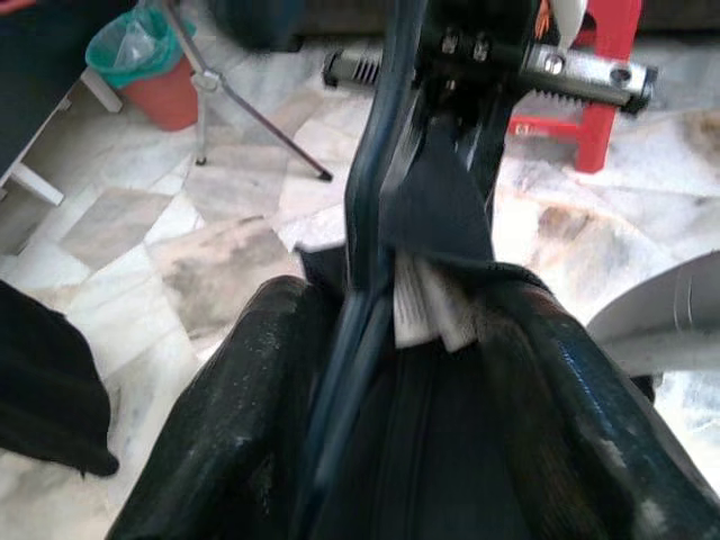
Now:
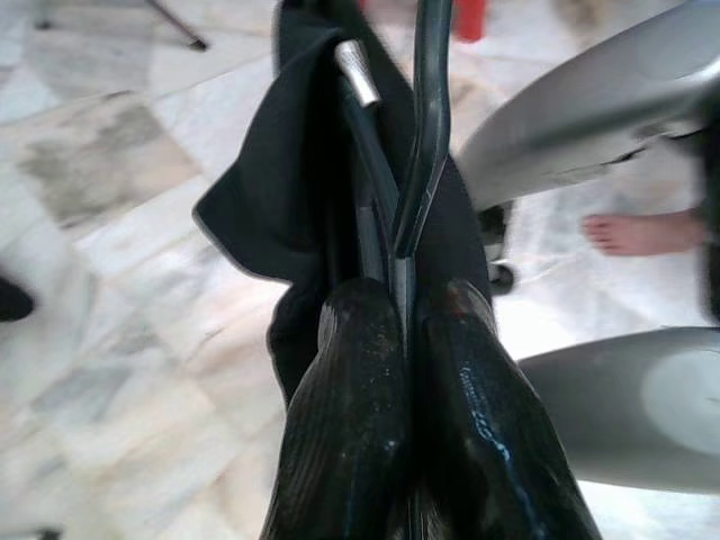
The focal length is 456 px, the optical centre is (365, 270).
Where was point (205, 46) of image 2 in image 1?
[330, 178]
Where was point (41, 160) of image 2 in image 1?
[182, 275]
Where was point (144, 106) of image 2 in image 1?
[273, 229]
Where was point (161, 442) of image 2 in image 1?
out of view
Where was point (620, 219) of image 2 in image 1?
out of view
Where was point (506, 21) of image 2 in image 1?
[629, 152]
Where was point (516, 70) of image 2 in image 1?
[643, 200]
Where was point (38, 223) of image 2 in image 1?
[171, 332]
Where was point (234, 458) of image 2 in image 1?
out of view
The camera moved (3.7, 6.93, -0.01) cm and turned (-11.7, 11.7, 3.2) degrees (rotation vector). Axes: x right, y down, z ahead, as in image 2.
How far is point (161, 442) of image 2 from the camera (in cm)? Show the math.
In image 1: out of view, so can't triangulate
Depth ≈ 83.6 cm
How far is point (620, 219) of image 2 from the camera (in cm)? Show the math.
In image 1: out of view, so can't triangulate
Depth ≈ 91.0 cm
